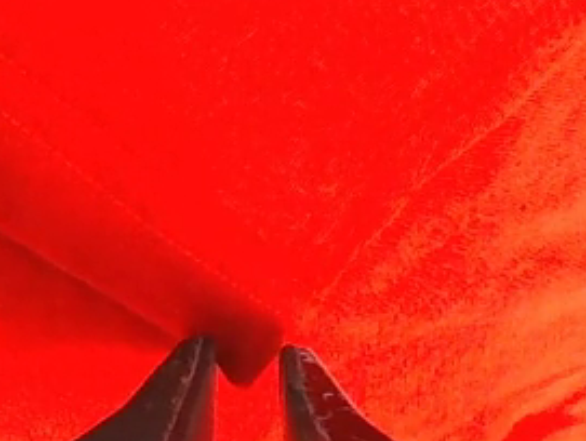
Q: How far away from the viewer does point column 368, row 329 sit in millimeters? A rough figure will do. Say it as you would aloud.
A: one hundred sixty-five millimetres
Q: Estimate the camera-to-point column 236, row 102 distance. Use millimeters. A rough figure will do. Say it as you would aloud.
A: one hundred thirty-one millimetres
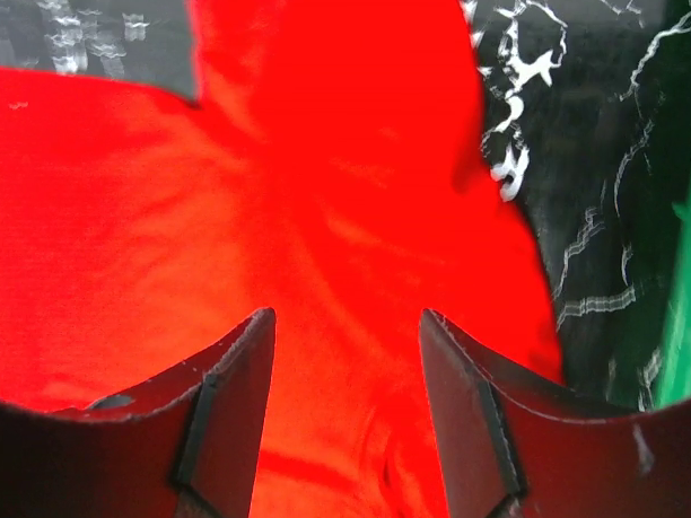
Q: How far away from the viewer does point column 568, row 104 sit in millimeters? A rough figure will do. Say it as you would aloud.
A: two hundred three millimetres
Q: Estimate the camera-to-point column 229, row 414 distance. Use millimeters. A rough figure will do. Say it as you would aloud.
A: ninety-four millimetres
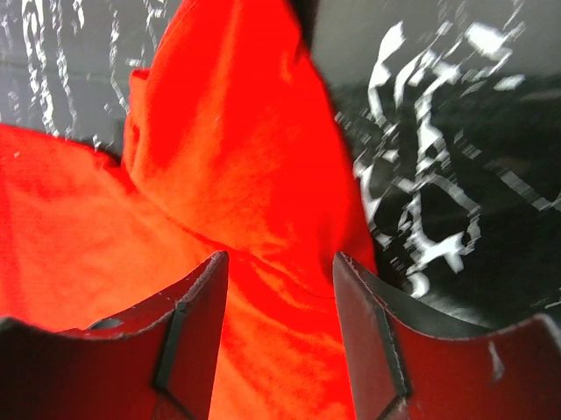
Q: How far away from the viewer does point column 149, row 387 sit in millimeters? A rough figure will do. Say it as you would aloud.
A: sixty-three millimetres
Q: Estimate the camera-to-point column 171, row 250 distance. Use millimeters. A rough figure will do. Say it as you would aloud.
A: two hundred thirty-eight millimetres
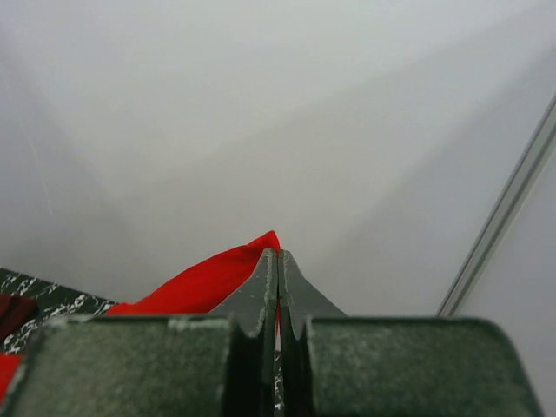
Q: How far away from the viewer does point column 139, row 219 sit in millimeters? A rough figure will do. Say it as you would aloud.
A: eight hundred two millimetres
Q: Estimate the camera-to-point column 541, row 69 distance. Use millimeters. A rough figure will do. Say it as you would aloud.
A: five hundred thirty-four millimetres
